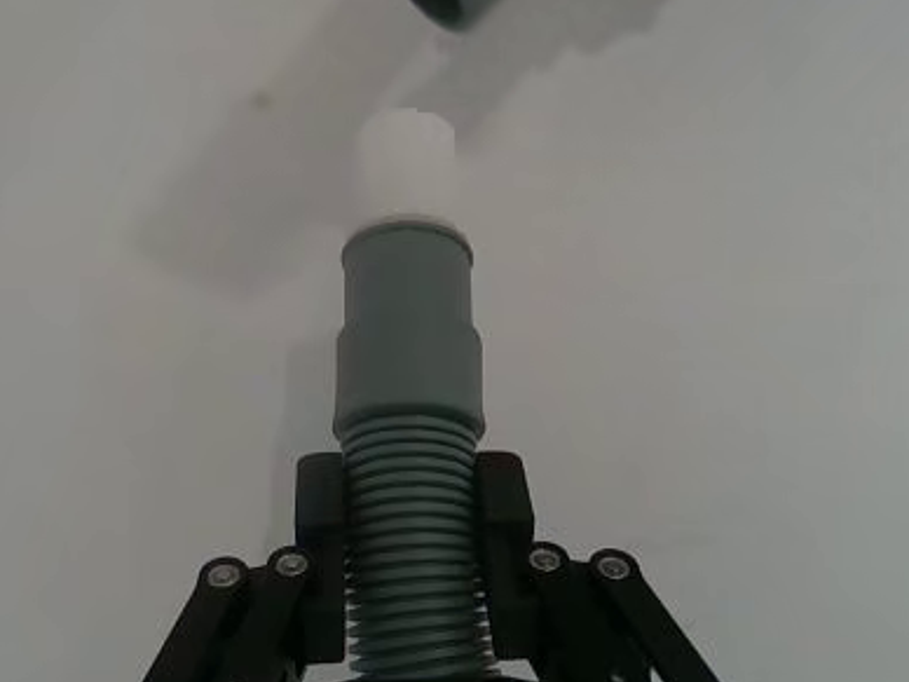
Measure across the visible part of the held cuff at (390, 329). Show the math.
Physical span ~ 2.4 cm
Edges: (340, 331), (473, 327)
Span in pixels = sqrt((473 - 340)**2 + (331 - 327)**2) = 133 px
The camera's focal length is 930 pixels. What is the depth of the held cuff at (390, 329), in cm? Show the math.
Distance from the camera = focal length * physical span / span in pixels = 930 * 2.4 / 133 = 16.8 cm
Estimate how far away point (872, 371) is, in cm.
19.5
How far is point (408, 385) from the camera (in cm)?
15.7
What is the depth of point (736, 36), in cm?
23.7
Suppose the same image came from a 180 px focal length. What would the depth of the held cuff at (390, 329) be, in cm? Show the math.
Distance from the camera = focal length * physical span / span in pixels = 180 * 2.4 / 133 = 3.2 cm
